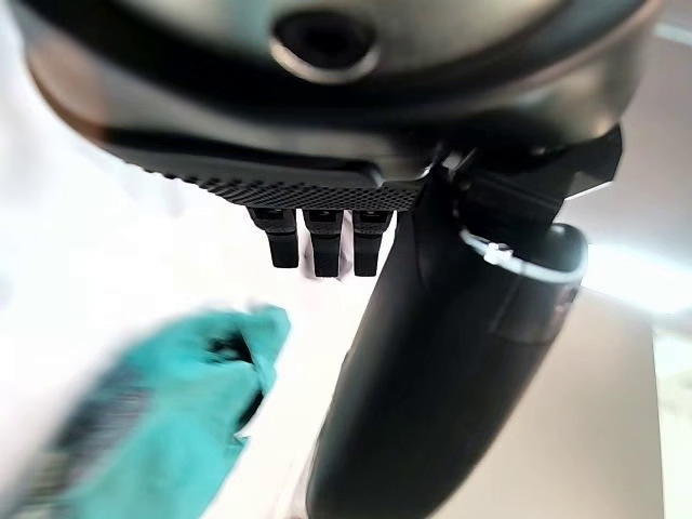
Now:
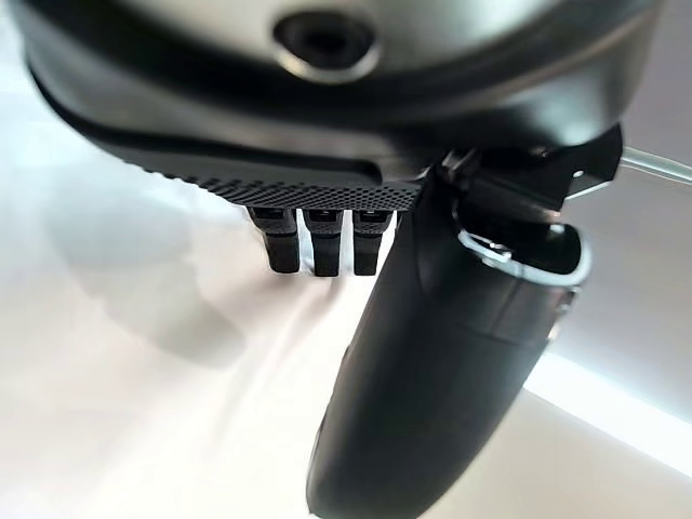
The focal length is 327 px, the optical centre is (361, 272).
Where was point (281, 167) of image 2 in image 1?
on the gripper
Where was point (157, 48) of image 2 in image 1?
on the gripper
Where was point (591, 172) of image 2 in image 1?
on the gripper
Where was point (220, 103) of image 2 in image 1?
on the gripper
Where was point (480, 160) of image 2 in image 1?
on the gripper
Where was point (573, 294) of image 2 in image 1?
on the gripper
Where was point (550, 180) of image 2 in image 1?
on the gripper
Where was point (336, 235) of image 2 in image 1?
on the gripper
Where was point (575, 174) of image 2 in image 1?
on the gripper
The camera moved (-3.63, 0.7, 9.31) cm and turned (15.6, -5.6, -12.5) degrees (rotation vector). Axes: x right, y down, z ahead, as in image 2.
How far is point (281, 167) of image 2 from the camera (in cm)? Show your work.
Match in image 1: it moves with the camera, so can't triangulate
Depth by eye ≈ 6.3 cm
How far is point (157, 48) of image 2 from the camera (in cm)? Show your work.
Match in image 1: it moves with the camera, so can't triangulate
Depth by eye ≈ 4.2 cm
